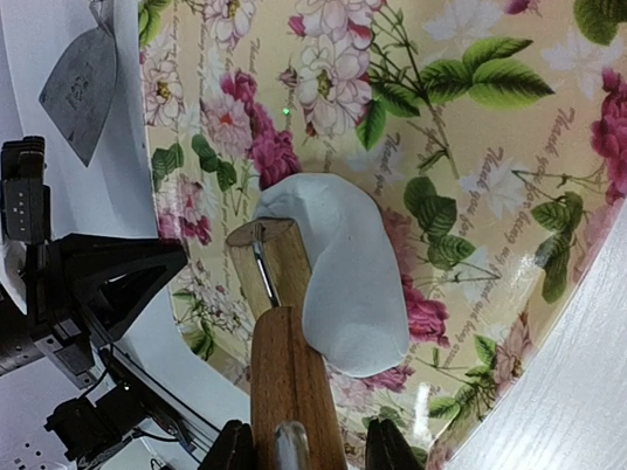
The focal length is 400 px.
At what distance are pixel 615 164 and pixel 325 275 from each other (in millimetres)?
99

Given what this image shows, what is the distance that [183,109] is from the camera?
0.636 feet

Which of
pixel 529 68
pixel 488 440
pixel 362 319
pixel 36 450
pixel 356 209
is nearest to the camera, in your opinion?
pixel 529 68

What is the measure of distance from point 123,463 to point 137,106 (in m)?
0.865

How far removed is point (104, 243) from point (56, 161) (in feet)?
0.630

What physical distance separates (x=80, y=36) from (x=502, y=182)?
27.3 centimetres

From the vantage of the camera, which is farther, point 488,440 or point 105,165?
point 105,165

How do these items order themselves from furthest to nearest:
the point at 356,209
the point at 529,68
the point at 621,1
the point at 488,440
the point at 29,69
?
the point at 29,69 → the point at 488,440 → the point at 356,209 → the point at 529,68 → the point at 621,1

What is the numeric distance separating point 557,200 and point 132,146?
0.783ft

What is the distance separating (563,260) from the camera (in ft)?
0.370

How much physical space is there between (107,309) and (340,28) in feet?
0.715

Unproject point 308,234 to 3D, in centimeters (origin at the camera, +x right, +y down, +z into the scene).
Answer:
(-0.2, 0.0, 16.0)

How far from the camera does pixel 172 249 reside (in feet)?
0.814

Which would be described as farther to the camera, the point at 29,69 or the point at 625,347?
the point at 29,69

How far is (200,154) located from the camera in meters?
0.203

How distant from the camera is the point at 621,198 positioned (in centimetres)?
9.6

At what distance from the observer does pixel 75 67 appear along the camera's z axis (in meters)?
0.226

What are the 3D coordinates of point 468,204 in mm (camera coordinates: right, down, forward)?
(52, -10, 130)

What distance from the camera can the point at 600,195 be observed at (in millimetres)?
100

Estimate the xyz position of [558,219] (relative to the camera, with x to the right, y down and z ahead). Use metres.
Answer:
(0.078, -0.005, 0.113)

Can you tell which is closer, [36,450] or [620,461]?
[620,461]

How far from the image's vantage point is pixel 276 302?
0.477 feet

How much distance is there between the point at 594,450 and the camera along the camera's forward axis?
13.8 cm
